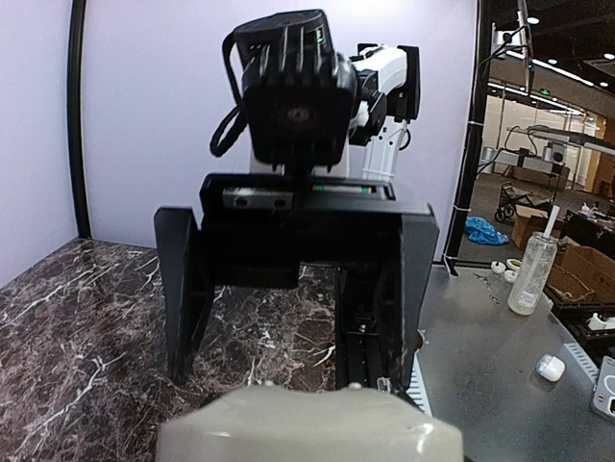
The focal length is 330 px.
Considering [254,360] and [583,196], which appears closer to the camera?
[254,360]

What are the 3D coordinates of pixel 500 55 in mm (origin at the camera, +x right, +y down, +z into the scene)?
(433, -382, 550)

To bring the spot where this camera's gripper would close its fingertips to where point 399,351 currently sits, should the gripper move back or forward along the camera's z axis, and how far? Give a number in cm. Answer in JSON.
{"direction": "forward", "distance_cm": 3.7}

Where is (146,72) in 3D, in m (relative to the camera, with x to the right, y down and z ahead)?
(-0.376, -0.391, 0.684)

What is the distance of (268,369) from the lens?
1.428 feet

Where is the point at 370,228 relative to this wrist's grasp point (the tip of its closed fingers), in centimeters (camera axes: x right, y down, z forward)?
(3.2, -5.6, 6.5)

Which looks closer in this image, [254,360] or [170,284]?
[170,284]

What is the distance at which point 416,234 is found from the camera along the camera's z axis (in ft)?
0.476

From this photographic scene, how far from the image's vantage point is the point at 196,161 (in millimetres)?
757

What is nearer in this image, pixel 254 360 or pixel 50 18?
pixel 254 360

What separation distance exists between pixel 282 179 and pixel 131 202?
2.592ft

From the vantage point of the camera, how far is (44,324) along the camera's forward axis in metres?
0.440

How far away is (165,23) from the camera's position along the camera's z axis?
636 mm

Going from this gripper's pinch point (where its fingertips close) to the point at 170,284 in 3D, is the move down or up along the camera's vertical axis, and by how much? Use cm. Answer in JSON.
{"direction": "up", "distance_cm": 3.1}

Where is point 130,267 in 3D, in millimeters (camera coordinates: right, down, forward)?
(-375, 76, 662)

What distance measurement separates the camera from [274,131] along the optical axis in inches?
5.05

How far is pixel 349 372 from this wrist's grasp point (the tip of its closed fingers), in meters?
0.375

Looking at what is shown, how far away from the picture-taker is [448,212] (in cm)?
74.6

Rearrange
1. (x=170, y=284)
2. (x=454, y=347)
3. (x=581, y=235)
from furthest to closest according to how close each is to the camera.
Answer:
1. (x=581, y=235)
2. (x=454, y=347)
3. (x=170, y=284)

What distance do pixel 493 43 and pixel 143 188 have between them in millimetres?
928

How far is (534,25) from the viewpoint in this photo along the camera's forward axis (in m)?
3.299

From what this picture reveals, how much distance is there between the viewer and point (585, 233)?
98.52 inches

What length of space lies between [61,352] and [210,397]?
0.255 metres

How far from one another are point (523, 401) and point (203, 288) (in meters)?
0.475

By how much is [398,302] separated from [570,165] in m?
5.613

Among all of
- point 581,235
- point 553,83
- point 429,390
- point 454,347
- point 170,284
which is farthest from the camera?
point 553,83

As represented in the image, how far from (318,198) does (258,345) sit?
0.382 m
